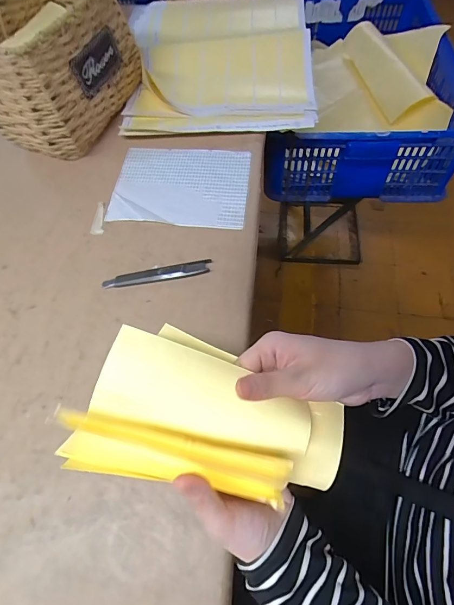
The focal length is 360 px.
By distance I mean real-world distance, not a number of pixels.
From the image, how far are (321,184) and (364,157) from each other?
11.7 cm

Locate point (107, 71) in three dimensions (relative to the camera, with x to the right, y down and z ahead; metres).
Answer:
(-0.185, -0.361, 0.539)

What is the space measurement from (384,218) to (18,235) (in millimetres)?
1339

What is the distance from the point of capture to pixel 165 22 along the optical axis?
0.711 meters

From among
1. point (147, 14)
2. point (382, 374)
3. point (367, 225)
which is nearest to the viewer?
point (382, 374)

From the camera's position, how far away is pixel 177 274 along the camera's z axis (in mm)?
466

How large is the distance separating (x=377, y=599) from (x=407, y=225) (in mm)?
1402

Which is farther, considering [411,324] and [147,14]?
[411,324]

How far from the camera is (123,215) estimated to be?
513 millimetres

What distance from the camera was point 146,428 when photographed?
26.4 centimetres

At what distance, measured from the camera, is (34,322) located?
457 mm

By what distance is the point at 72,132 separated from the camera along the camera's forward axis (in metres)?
0.530

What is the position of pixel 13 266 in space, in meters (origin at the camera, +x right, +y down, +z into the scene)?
(-0.290, -0.052, 0.494)

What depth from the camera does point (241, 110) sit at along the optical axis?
22.89 inches

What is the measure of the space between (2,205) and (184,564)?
1.700 feet

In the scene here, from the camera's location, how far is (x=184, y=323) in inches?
17.62

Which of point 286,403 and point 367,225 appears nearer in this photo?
point 286,403

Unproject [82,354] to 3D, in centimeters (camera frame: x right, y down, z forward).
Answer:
(-17.2, 6.0, 44.2)

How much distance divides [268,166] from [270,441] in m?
0.641

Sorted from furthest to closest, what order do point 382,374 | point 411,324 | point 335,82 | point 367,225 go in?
point 367,225 > point 411,324 > point 335,82 > point 382,374

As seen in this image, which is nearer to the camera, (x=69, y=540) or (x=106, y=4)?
(x=69, y=540)

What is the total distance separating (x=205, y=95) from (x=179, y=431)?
0.614 metres

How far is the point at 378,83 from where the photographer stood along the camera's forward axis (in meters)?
0.941
